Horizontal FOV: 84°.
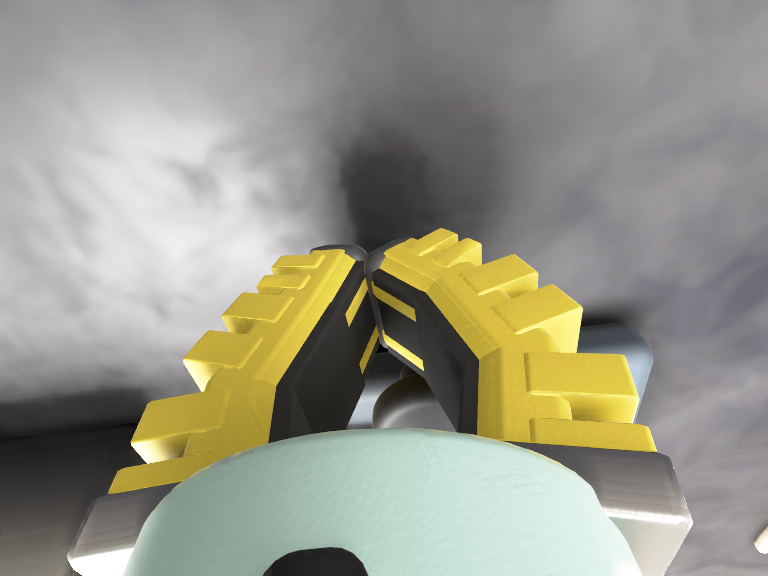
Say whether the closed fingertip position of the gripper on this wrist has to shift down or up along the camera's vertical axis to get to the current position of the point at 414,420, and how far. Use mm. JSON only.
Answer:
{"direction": "down", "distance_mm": 31}

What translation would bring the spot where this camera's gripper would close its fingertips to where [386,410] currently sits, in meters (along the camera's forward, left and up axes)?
(-0.003, -0.002, -0.028)

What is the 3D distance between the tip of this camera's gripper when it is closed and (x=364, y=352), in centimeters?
1.4

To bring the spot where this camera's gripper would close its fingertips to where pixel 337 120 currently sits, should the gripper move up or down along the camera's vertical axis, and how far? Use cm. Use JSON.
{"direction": "up", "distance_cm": 5.1}

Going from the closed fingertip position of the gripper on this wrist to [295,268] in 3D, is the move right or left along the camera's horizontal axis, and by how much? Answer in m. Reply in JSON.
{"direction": "left", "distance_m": 0.021}

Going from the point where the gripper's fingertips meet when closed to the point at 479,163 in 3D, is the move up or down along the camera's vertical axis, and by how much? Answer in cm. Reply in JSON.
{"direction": "up", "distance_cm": 4.2}

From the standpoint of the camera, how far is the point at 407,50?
0.353 ft

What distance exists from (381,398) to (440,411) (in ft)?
0.056

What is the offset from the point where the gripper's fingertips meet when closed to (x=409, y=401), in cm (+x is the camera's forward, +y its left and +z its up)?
(-0.6, -0.9, -2.5)

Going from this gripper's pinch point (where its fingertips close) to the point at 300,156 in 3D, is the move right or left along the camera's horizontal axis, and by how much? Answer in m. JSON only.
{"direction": "left", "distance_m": 0.022}

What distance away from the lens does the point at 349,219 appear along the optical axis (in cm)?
13.5

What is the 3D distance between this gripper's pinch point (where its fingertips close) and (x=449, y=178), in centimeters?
4.5

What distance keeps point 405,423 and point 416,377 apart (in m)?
0.013

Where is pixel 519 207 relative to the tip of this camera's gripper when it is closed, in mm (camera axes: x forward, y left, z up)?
(15, -44, 30)

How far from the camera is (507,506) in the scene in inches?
1.60

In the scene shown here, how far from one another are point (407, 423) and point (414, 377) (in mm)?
13

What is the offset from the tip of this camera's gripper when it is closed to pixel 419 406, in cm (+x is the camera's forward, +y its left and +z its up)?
(-0.6, -1.1, -2.6)

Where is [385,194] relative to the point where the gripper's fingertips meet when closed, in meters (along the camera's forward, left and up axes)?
(0.012, -0.002, 0.034)

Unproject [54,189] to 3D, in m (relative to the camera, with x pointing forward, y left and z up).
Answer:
(0.128, 0.099, 0.030)

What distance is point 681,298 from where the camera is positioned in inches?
6.14
